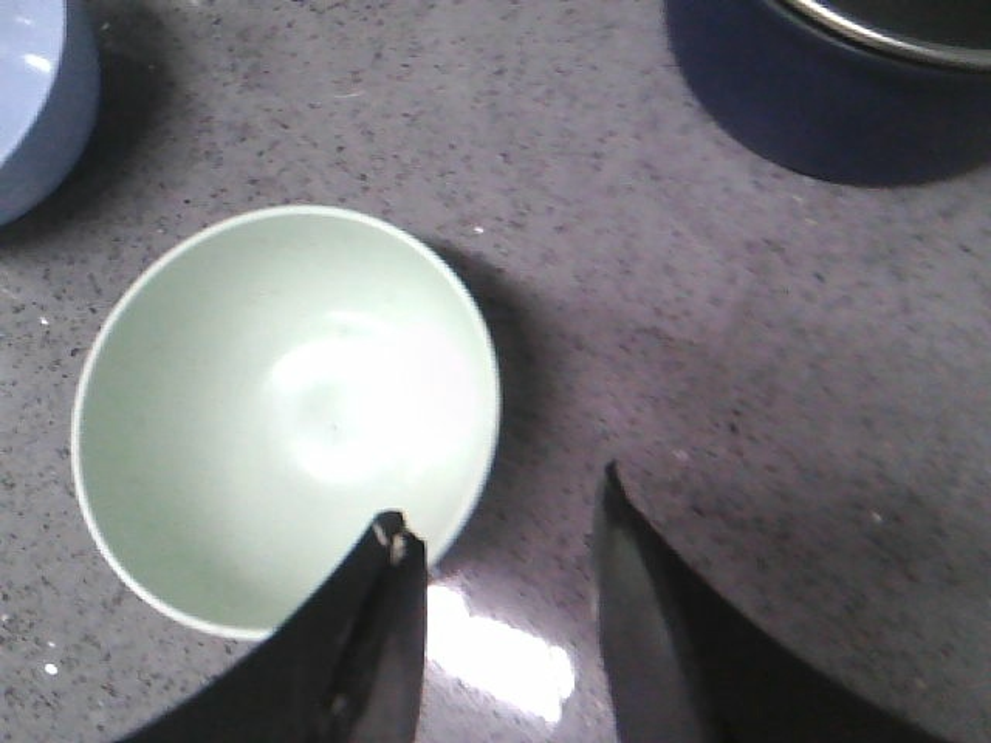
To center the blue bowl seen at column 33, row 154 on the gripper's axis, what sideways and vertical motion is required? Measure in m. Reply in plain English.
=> Aligning the claw with the blue bowl seen at column 33, row 154 in gripper coordinates takes 0.164 m to the left and 0.042 m up.
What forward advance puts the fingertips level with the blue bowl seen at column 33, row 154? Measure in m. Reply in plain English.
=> About 0.183 m along the axis.
